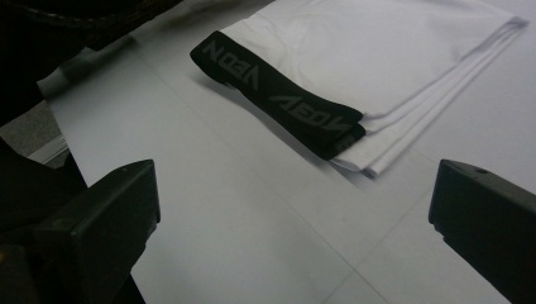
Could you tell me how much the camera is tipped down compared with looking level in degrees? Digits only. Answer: 57
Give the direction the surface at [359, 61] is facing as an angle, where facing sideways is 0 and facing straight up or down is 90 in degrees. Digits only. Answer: 88
